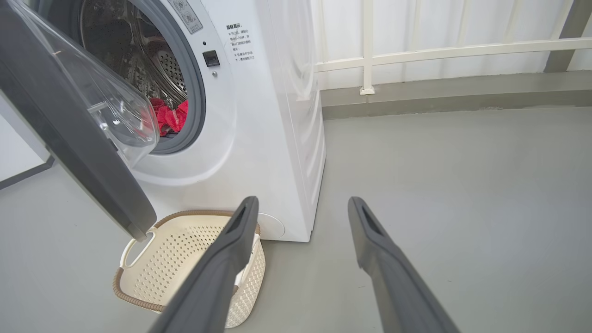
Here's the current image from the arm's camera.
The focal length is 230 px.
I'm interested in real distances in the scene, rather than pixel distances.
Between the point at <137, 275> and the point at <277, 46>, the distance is 56 centimeters.
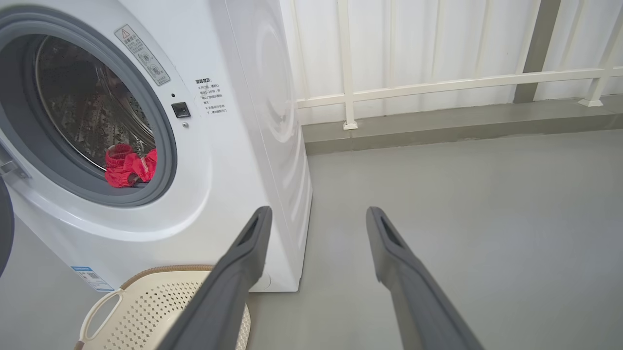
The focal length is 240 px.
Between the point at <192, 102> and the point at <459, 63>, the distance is 120 centimeters.
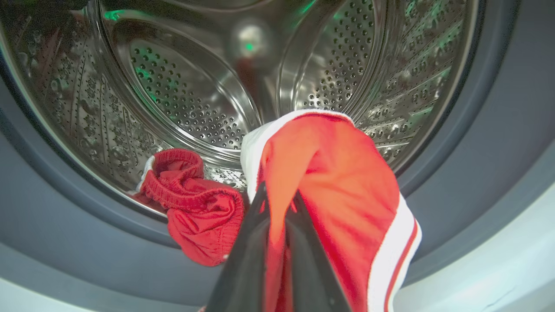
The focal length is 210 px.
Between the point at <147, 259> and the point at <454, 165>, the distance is 24 centimeters.
